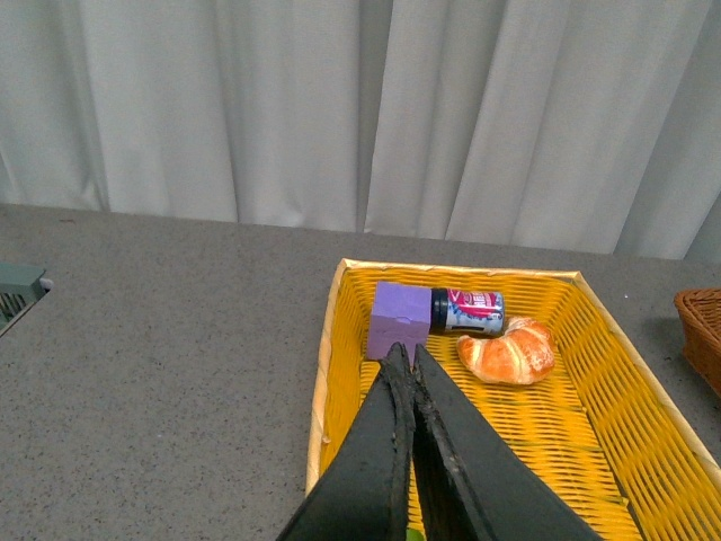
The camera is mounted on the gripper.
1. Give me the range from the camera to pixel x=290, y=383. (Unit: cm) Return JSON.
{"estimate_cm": 44.3}
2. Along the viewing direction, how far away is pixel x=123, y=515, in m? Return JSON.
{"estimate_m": 0.328}
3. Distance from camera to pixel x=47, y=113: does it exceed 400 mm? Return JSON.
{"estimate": true}
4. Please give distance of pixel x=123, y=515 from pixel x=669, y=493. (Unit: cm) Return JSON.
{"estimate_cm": 40.7}
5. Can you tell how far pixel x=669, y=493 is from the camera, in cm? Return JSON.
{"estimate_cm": 33.5}
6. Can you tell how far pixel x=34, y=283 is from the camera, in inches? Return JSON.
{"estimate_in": 21.1}
